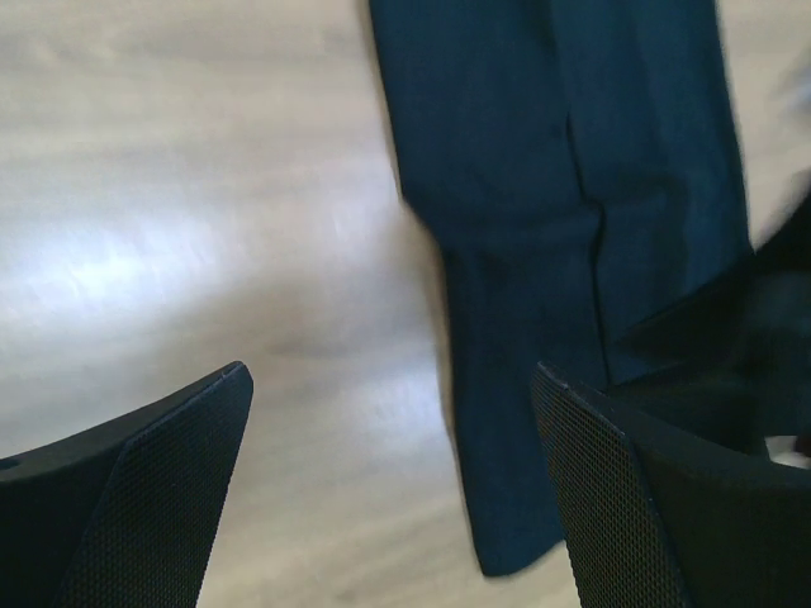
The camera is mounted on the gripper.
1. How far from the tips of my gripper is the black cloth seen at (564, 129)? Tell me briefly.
Around 21.0 cm, I'd say.
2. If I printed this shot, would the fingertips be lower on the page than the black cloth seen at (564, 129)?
Yes.
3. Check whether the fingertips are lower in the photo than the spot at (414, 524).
No.
